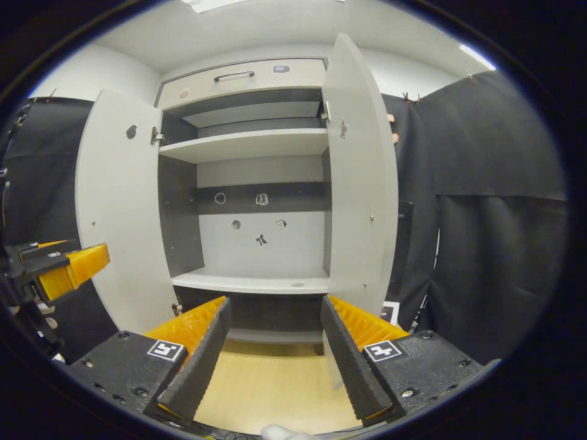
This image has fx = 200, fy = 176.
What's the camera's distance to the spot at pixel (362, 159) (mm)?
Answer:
219 millimeters
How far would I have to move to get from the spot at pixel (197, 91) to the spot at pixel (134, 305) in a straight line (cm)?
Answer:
66.1 centimeters
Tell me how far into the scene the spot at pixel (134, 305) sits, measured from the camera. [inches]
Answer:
11.9 inches
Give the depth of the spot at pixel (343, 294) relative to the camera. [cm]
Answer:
33.1 centimeters
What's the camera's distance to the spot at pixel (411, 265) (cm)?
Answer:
98.0 centimeters
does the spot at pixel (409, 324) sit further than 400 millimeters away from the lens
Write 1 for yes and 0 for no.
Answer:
1
